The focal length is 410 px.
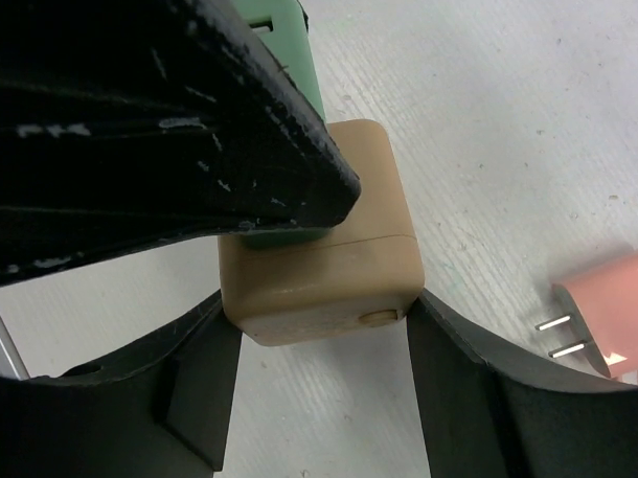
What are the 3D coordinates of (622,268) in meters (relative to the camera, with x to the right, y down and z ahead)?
(0.121, 0.012, 0.159)

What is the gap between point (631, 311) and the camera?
0.505ft

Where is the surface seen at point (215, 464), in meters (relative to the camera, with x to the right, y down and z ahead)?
(-0.028, 0.061, 0.110)

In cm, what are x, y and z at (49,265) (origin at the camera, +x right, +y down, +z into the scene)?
(-3.9, 0.4, 5.9)

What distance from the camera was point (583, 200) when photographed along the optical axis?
0.605ft

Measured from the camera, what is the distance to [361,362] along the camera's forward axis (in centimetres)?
19.9

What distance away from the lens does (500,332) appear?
7.42 inches

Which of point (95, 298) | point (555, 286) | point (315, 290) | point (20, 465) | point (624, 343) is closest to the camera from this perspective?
point (20, 465)

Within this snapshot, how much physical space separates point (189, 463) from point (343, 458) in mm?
130

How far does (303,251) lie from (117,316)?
16.0 cm

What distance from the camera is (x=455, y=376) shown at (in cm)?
8.9

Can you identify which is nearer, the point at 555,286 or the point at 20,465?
the point at 20,465

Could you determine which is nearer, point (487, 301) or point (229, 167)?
point (229, 167)

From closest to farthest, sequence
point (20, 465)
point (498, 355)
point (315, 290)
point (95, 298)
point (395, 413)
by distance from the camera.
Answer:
point (20, 465) < point (498, 355) < point (315, 290) < point (395, 413) < point (95, 298)

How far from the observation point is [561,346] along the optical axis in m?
0.183

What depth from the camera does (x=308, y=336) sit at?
14.9 cm

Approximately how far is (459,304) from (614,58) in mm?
134

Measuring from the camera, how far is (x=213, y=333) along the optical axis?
0.354ft

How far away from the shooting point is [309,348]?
20.4cm

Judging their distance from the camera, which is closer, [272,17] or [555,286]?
[272,17]

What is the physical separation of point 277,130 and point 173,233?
2.6 centimetres

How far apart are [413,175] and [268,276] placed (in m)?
0.115
